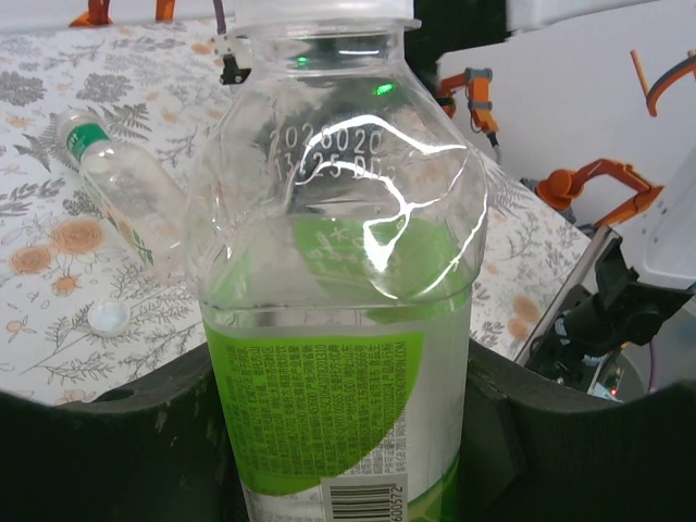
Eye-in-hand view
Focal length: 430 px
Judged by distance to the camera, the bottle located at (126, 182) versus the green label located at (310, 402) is farther.
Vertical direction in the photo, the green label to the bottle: up.
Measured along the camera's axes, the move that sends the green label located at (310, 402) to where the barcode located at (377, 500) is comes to 12 millimeters to the right, 21 millimeters down and 8 millimeters forward.
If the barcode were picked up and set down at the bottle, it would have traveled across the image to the left.
